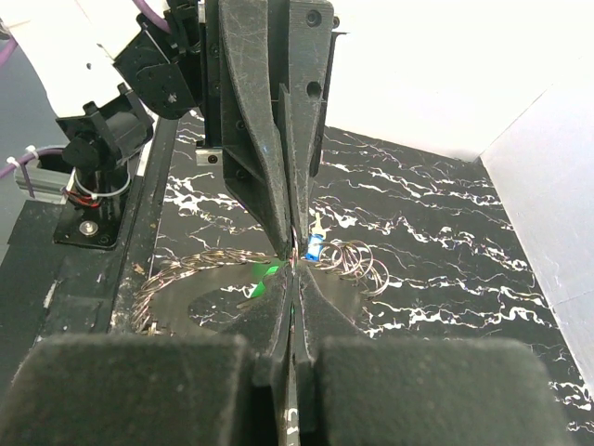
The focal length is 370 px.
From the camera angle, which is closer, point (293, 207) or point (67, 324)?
point (293, 207)

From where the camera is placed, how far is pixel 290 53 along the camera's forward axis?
0.172m

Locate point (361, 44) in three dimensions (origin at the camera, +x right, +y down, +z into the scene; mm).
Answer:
(116, -331, 656)

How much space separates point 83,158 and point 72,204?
0.092 metres

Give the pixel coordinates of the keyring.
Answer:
[181,300]

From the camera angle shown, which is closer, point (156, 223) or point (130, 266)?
point (130, 266)

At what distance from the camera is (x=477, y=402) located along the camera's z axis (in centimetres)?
3.0

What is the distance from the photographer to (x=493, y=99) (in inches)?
30.35

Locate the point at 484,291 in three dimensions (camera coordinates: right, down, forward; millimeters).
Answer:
(331, 114, 638)

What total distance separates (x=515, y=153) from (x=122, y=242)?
32.01 inches

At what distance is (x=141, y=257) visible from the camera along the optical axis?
0.470m

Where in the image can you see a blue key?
(313, 247)

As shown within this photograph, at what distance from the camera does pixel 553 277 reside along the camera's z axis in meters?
0.685

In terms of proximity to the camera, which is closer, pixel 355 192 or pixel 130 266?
pixel 130 266

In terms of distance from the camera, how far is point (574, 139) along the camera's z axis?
27.17 inches

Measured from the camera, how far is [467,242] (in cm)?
69.5

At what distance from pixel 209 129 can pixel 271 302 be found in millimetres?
143

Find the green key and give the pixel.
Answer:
(261, 285)

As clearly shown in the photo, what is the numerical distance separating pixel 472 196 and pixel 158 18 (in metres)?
0.719

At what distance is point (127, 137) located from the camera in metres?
0.398
